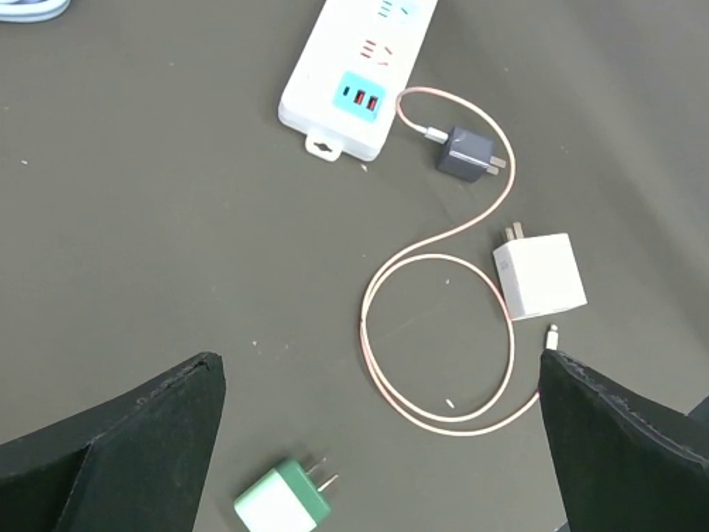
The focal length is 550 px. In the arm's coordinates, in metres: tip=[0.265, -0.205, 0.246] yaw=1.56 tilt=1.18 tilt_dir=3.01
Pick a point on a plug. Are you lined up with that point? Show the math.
Plug: pixel (468, 158)
Going straight down, the gripper lands at: (290, 422)
Offset right in the picture ≈ 0.121 m
Offset up in the picture ≈ 0.193 m
Picture right, in the arm's axes = (cos(yaw), sin(yaw)) = (cos(1.56), sin(1.56)) = (0.011, 1.000)
Picture up, in the arm's axes = (-sin(yaw), cos(yaw)) = (-1.000, 0.011)
Move = offset right × picture right + offset up × picture up = 0.121 × (0.011, 1.000) + 0.193 × (-1.000, 0.011) = (-0.192, 0.123) m
Goal = tip + move = (0.265, -0.205) + (-0.192, 0.123) = (0.073, -0.082) m
Length of the move = √((-0.192)² + 0.123²) = 0.228 m
Lined up (within 0.02 m)? 0.228 ≥ 0.02, so no
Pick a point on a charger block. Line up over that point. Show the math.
Charger block: pixel (358, 59)
Going straight down, the gripper lands at: (290, 422)
Offset right in the picture ≈ 0.034 m
Offset up in the picture ≈ 0.260 m
Picture right, in the arm's axes = (cos(yaw), sin(yaw)) = (cos(1.56), sin(1.56)) = (0.011, 1.000)
Picture up, in the arm's axes = (-sin(yaw), cos(yaw)) = (-1.000, 0.011)
Move = offset right × picture right + offset up × picture up = 0.034 × (0.011, 1.000) + 0.260 × (-1.000, 0.011) = (-0.260, 0.037) m
Goal = tip + move = (0.265, -0.205) + (-0.260, 0.037) = (0.005, -0.168) m
Length of the move = √((-0.260)² + 0.037²) = 0.263 m
Already lined up (within 0.02 m)? 0.263 ≥ 0.02, so no
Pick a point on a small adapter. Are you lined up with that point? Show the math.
Small adapter: pixel (535, 266)
Going straight down, the gripper lands at: (290, 422)
Offset right in the picture ≈ 0.172 m
Offset up in the picture ≈ 0.114 m
Picture right, in the arm's axes = (cos(yaw), sin(yaw)) = (cos(1.56), sin(1.56)) = (0.011, 1.000)
Picture up, in the arm's axes = (-sin(yaw), cos(yaw)) = (-1.000, 0.011)
Move = offset right × picture right + offset up × picture up = 0.172 × (0.011, 1.000) + 0.114 × (-1.000, 0.011) = (-0.112, 0.173) m
Goal = tip + move = (0.265, -0.205) + (-0.112, 0.173) = (0.153, -0.032) m
Length of the move = √((-0.112)² + 0.173²) = 0.206 m
Lined up (within 0.02 m)? 0.206 ≥ 0.02, so no
